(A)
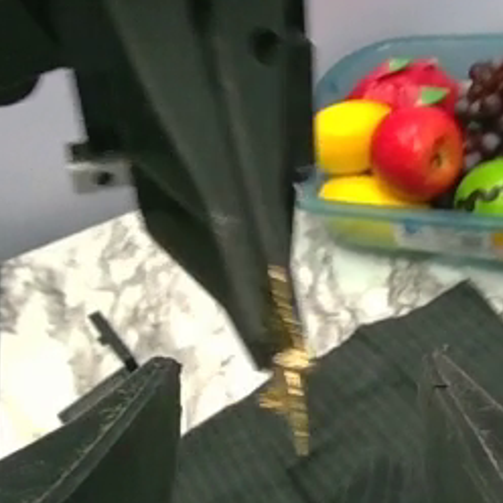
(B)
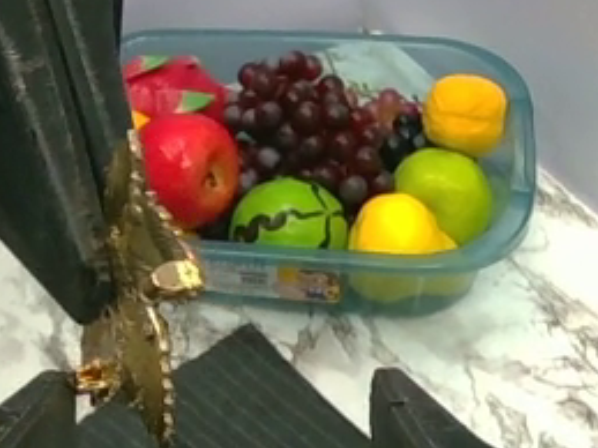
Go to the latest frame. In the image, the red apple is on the left.
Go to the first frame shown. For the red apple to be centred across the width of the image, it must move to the left.
